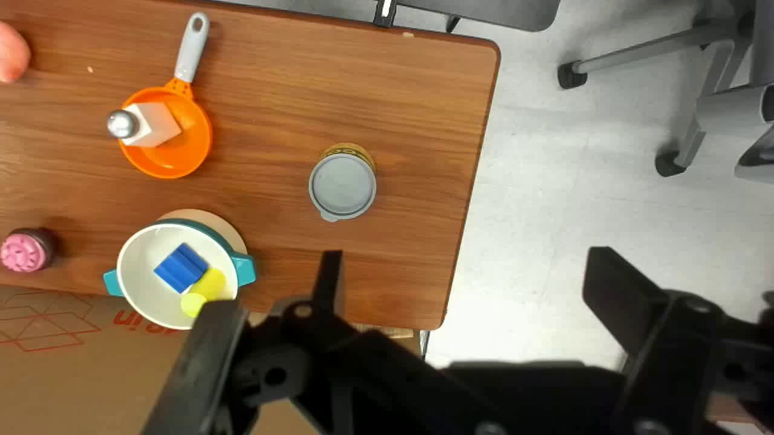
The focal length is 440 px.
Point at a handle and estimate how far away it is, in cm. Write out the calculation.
Position in the image: (243, 261)
Opposite edges: (241, 254), (248, 283)
Span in pixels = √((248 - 241)² + (283 - 254)²) = 30 px
True span ≈ 3.2 cm
Distance = focal length × true span / span in pixels = 440 × 3.2 / 30 = 46.9 cm
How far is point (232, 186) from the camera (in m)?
0.487
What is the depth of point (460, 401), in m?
0.075
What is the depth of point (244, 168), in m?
0.480
